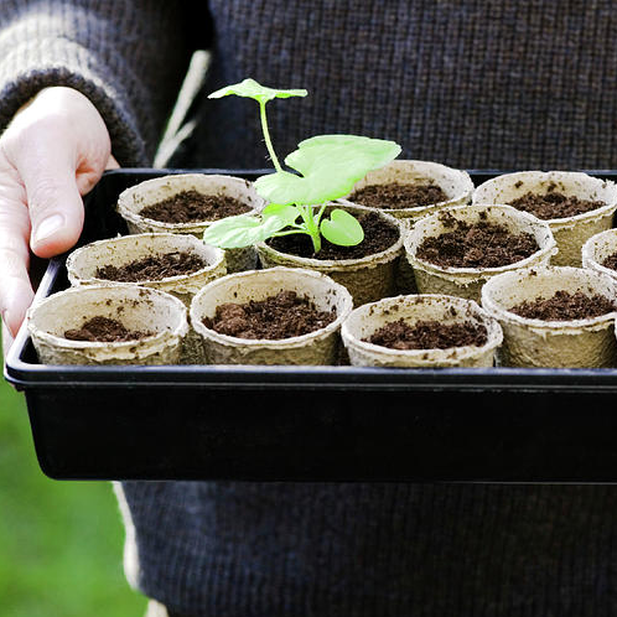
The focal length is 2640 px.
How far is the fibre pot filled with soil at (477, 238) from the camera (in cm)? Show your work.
Endpoints: (405, 252), (557, 252)
True span: about 6.2 cm
Apparent span = 557 - 405 = 152 px
Depth = focal length * true span / apparent span = 2640 * 6.2 / 152 = 107.7 cm
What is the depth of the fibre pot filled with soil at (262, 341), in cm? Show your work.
Endpoints: (189, 307), (353, 307)
True span: about 6.5 cm
Apparent span = 353 - 189 = 164 px
Depth = focal length * true span / apparent span = 2640 * 6.5 / 164 = 104.6 cm
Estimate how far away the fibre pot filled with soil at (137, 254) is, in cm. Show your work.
Endpoints: (72, 252), (223, 276)
True span: about 6.2 cm
Apparent span = sqrt((223 - 72)^2 + (276 - 252)^2) = 153 px
Depth = focal length * true span / apparent span = 2640 * 6.2 / 153 = 107.0 cm
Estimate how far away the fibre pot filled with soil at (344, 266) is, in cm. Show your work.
Endpoints: (270, 239), (396, 292)
True span: about 5.6 cm
Apparent span = sqrt((396 - 270)^2 + (292 - 239)^2) = 137 px
Depth = focal length * true span / apparent span = 2640 * 5.6 / 137 = 107.9 cm
